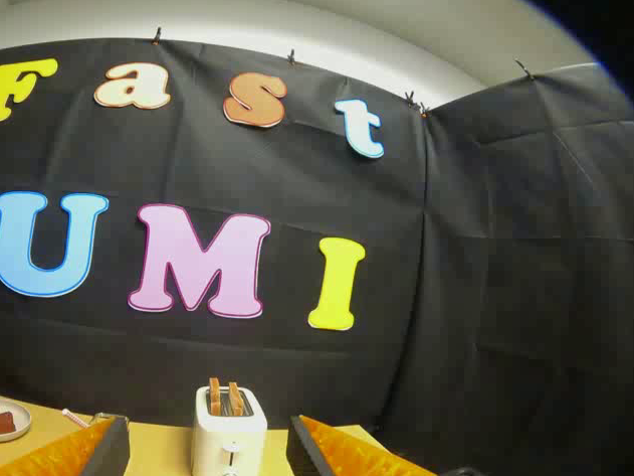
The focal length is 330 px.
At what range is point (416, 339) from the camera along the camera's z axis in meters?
1.065

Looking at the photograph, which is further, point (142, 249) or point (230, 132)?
point (230, 132)

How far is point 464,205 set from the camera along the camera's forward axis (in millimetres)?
1152

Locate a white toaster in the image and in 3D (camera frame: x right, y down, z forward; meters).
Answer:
[227,437], at (-0.123, 0.364, 0.423)

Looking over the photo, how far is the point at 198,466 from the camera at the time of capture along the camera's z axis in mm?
410

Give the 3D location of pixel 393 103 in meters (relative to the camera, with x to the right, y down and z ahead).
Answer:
(0.365, -0.656, 1.281)

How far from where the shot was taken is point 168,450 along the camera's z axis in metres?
0.508

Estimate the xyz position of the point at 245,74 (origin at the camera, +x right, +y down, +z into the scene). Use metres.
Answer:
(-0.189, -0.652, 0.996)

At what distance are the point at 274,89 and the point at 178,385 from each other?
1.102 meters

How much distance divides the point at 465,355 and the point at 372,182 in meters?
0.726

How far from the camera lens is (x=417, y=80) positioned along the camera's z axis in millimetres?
1416

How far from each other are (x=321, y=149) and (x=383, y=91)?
0.538 meters

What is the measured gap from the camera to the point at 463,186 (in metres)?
1.175

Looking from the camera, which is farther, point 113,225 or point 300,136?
point 300,136

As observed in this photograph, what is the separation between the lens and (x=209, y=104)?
0.916 metres

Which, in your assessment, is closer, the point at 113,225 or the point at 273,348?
the point at 113,225

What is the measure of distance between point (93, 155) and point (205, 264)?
47.9cm

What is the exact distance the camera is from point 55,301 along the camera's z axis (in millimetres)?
611
